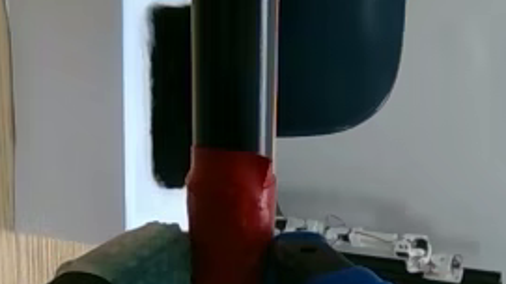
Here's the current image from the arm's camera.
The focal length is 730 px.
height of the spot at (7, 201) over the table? It's 0.0 inches up.
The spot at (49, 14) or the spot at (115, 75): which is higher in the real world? The spot at (115, 75) is higher.
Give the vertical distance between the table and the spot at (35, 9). Its height is 0.8 inches.
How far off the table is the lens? It's 12.2 inches up.
